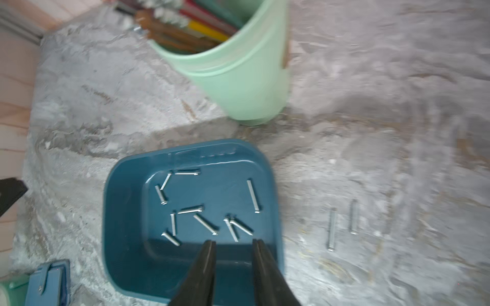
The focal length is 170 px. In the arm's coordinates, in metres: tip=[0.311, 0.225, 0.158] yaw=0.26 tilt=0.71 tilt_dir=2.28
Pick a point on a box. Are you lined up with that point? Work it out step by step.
Box: at (224, 191)
Going straight down, the gripper lands at: (274, 209)
Offset right in the image ≈ -0.072 m
Offset up in the image ≈ 0.020 m
Image right, in the arm's axes = (cos(yaw), sin(yaw)) = (cos(0.26), sin(0.26)) = (0.966, 0.257)
Image up, in the arm's axes = (-sin(yaw), cos(yaw)) = (-0.257, 0.966)
Move = offset right × image right + offset up × image up = -0.072 × (0.966, 0.257) + 0.020 × (-0.257, 0.966) = (-0.075, 0.001) m
Goal = tip + move = (0.311, 0.225) + (-0.075, 0.001) = (0.236, 0.226) m
Distance to move = √((-0.075)² + 0.001²) = 0.075 m
Lined up (within 0.02 m)? 0.075 ≥ 0.02, so no
